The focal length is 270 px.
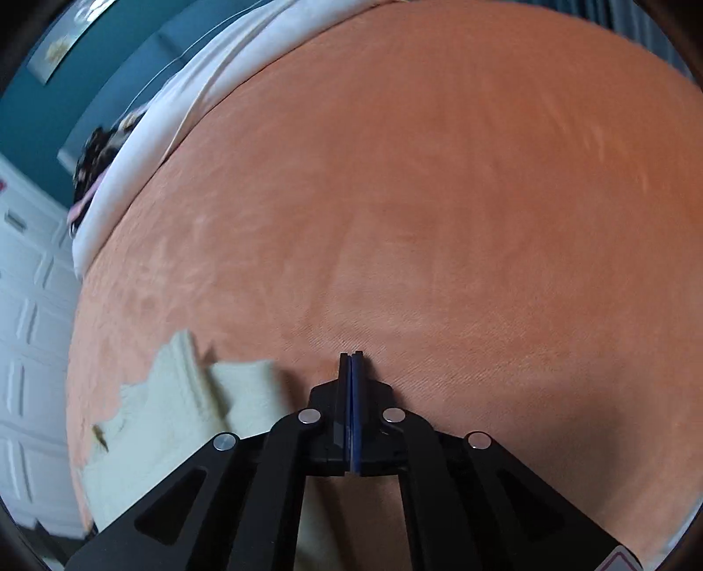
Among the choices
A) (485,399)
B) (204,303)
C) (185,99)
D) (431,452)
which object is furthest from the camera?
(185,99)

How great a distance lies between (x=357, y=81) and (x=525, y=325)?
34.2 cm

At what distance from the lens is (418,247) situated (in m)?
0.14

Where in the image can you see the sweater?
(175,403)

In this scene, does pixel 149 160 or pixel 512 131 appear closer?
pixel 512 131

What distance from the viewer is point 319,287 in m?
0.15

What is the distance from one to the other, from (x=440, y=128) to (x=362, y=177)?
0.245 ft

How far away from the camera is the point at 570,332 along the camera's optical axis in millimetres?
90

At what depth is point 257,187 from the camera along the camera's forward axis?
0.774 feet

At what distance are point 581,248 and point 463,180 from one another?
79mm

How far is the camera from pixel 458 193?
0.14 m

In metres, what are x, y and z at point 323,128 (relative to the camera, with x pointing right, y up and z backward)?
(-0.030, 0.170, -0.236)

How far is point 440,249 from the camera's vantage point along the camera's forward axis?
132mm

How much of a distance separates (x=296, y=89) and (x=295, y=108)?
10.0cm

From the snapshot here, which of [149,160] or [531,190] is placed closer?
[531,190]

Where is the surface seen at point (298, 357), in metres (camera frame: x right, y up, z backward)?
(-0.029, -0.032, -0.140)

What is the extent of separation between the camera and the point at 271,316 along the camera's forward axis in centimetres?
15.9

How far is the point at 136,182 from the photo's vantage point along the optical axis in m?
0.60
